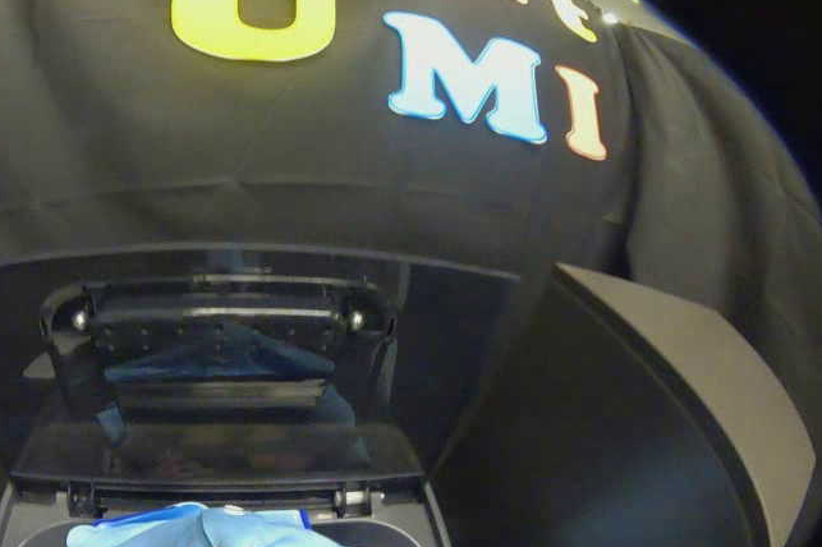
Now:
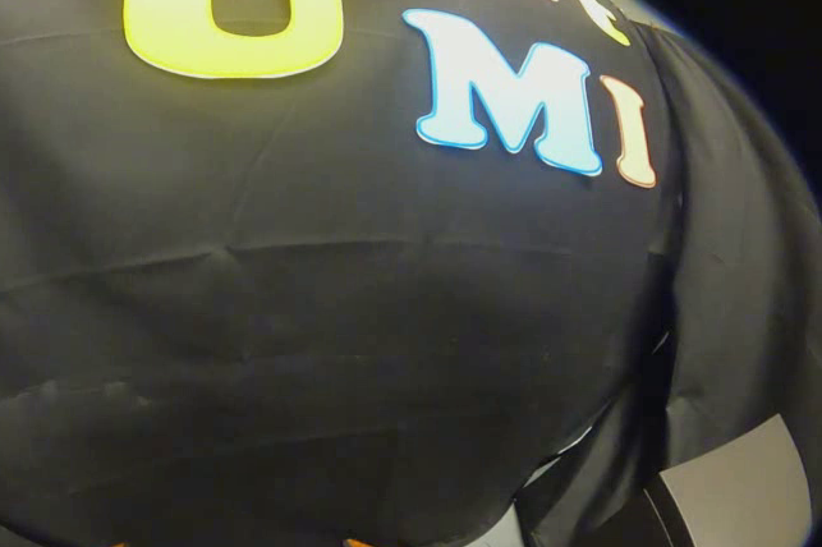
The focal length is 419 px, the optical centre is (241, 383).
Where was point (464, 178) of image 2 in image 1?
[427, 140]
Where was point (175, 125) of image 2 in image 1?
[207, 88]
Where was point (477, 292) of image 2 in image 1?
[436, 230]
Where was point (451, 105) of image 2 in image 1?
[417, 85]
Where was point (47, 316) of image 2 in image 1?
[90, 223]
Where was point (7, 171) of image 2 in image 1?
[75, 110]
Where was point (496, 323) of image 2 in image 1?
[454, 259]
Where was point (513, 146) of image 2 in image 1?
[467, 117]
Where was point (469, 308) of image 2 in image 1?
[430, 243]
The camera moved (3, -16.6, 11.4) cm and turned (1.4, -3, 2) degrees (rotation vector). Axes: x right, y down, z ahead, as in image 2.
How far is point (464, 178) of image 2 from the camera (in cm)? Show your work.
Match in image 1: (427, 140)
Lens distortion: too large to triangulate
Depth ≈ 43.8 cm
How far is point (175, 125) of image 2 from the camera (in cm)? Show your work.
Match in image 1: (207, 88)
Lens distortion: too large to triangulate
Depth ≈ 37.5 cm
